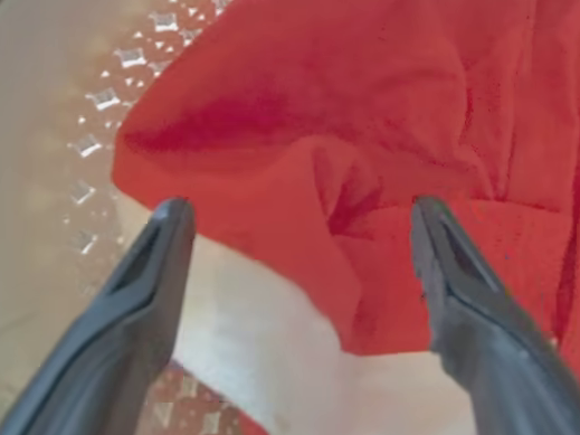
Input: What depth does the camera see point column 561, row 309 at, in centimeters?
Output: 17.6 centimeters
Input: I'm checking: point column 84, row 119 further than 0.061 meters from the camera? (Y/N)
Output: Y
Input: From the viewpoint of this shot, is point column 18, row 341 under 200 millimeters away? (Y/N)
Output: Y
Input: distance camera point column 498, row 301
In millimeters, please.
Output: 85 millimeters
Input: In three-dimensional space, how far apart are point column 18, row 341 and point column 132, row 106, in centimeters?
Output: 5.9 centimeters
